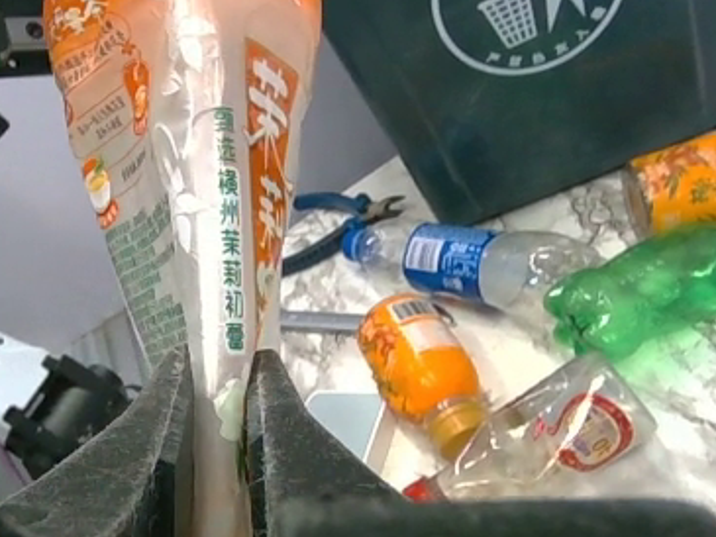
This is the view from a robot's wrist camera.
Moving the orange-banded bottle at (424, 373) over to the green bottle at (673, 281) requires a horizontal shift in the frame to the right.
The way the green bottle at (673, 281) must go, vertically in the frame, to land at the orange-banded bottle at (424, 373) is down.
